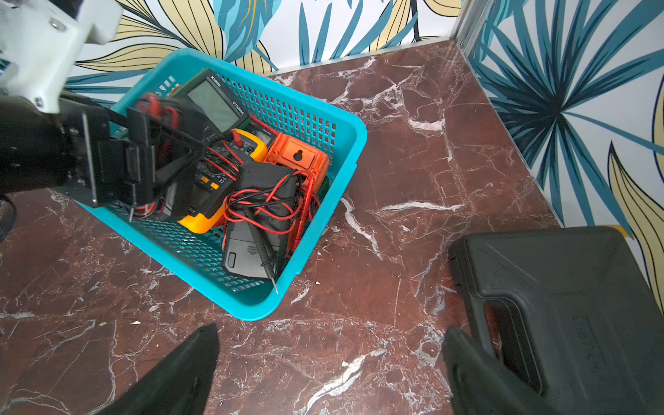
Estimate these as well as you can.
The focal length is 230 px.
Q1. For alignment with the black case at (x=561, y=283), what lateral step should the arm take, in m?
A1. right 0.264 m

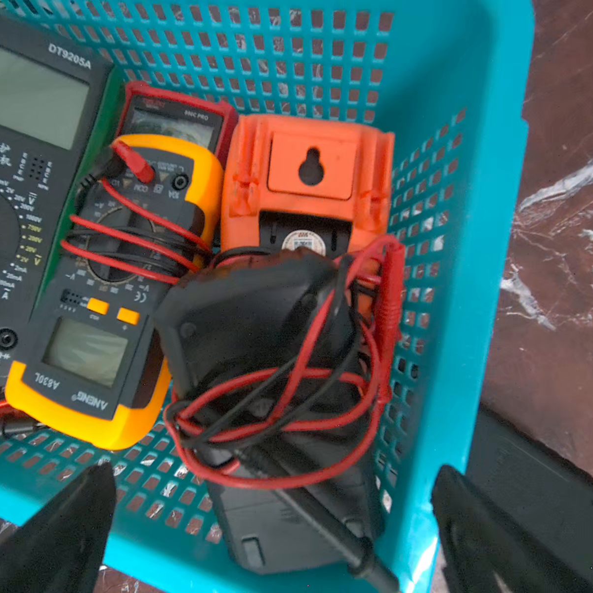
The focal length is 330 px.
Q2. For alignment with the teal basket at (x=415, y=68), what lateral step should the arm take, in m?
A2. right 0.073 m

